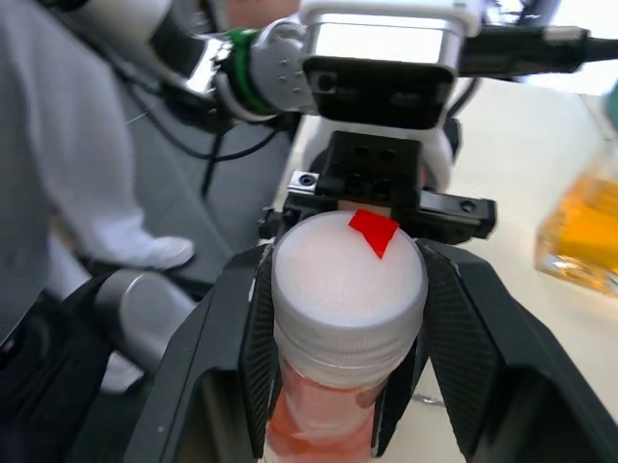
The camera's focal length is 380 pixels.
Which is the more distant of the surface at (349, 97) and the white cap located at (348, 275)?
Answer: The farther one is the surface at (349, 97).
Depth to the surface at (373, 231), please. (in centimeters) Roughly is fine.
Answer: The surface at (373, 231) sits about 9 centimeters away.
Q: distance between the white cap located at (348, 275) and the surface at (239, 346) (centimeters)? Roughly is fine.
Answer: About 3 centimeters apart.
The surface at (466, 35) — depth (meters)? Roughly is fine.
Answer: Roughly 0.10 meters from the viewpoint.
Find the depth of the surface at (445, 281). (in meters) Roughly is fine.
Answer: Roughly 0.08 meters from the viewpoint.
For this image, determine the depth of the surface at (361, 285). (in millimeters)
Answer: Looks like 84 millimeters.
